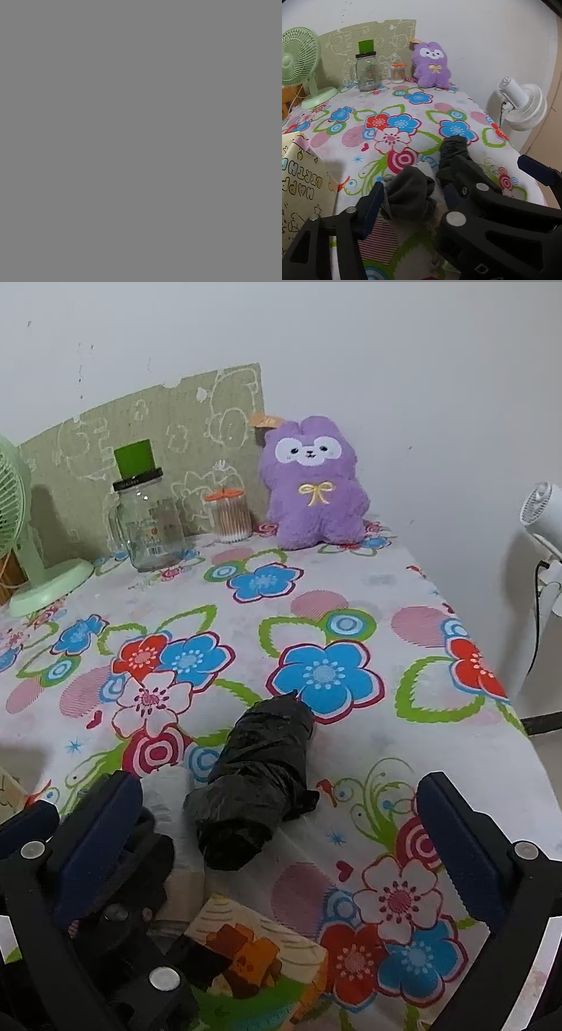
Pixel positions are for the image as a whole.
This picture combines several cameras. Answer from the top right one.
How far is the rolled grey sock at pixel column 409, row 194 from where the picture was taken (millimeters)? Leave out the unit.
111
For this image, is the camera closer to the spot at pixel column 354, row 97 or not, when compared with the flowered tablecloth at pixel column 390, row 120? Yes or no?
No.
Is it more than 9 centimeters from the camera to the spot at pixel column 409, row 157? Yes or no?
Yes.
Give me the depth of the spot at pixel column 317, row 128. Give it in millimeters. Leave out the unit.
249
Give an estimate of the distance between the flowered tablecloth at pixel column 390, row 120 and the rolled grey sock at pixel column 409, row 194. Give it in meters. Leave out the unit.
0.192
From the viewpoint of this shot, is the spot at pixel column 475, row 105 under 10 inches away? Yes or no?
No.
